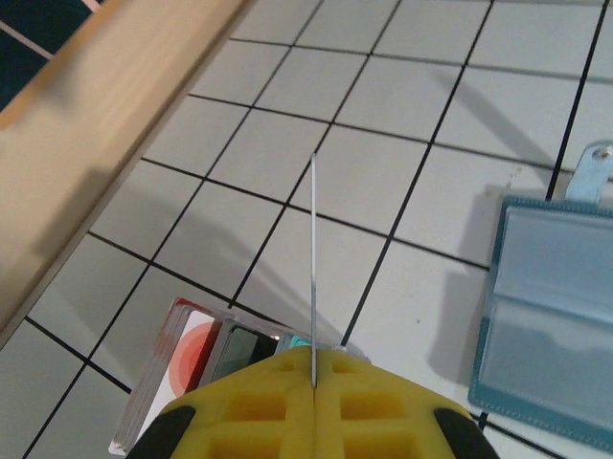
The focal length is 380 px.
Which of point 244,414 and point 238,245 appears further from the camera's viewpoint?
point 238,245

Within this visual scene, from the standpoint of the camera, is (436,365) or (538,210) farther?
(538,210)

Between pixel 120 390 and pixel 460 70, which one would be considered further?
pixel 460 70

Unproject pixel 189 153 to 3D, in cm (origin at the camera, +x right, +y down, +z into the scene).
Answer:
(-12.6, -8.6, 41.3)

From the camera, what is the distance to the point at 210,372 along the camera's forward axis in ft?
0.742

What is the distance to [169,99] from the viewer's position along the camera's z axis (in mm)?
476

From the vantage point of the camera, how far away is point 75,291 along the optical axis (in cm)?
36.8

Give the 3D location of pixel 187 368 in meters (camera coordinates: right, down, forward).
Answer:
(-0.071, 0.083, 0.228)

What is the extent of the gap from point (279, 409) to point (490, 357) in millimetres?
215

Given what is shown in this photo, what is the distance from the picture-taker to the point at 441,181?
318 mm

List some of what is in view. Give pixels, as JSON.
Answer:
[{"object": "teal credit card", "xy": [313, 258]}, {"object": "clear box", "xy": [192, 362]}]

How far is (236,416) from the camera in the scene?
0.230 feet

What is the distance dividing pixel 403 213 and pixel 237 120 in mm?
215

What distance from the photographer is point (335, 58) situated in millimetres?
421

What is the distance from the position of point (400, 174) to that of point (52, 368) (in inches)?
13.97

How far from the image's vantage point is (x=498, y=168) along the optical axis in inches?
12.21

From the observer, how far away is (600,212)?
26.7 centimetres

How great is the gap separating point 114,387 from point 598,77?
487 mm
